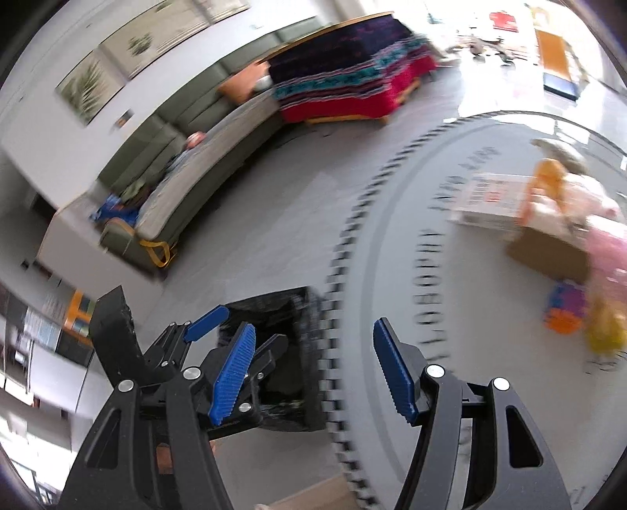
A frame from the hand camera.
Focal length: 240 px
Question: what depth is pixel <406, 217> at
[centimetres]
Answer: It's roughly 30.3 cm from the lens.

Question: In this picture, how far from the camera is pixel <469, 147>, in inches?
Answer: Pixel <469, 147> sits about 12.2 in away.

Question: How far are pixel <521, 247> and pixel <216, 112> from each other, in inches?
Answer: Estimated: 85.8 in.

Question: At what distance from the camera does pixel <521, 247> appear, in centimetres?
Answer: The camera is 19.3 cm from pixel <521, 247>.

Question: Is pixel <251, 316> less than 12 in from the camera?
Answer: no

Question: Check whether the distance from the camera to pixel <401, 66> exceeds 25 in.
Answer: yes

